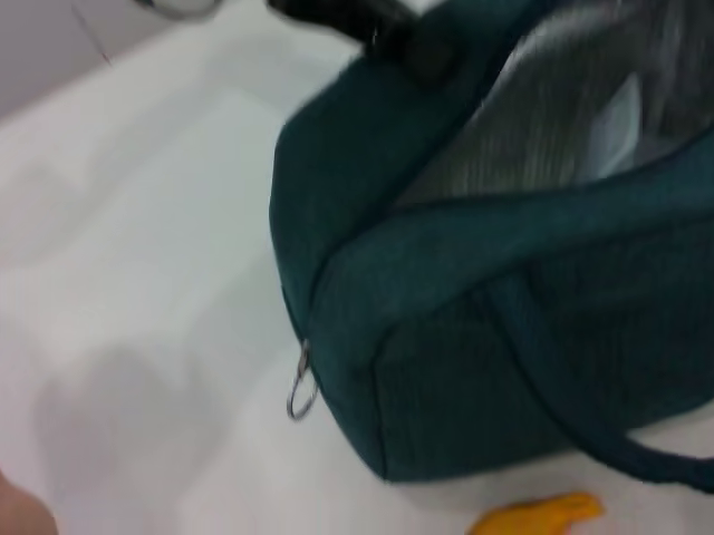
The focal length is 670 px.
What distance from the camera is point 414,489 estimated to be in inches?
14.07

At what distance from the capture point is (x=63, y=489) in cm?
39.5

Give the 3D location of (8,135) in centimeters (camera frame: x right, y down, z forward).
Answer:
(-32.3, -12.2, 61.8)

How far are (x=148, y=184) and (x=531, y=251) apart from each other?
38.7cm

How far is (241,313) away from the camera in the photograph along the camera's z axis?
442 mm

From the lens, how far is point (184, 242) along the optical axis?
0.49 metres

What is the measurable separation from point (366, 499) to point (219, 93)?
379mm

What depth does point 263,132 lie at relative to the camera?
0.55m

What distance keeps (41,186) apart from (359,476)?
1.229ft

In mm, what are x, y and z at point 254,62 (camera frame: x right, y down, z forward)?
(-97, -183, 602)

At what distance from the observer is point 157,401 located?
16.37 inches

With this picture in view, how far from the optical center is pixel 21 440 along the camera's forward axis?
0.42 m

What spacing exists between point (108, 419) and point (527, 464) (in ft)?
0.82

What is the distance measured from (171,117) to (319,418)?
322 mm

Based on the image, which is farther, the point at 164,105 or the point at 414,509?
the point at 164,105

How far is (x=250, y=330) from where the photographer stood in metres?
0.43

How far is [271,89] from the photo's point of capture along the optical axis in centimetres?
57.5

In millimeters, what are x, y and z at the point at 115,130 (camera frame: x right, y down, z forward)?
(-215, -120, 588)

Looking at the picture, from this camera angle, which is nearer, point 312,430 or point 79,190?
point 312,430
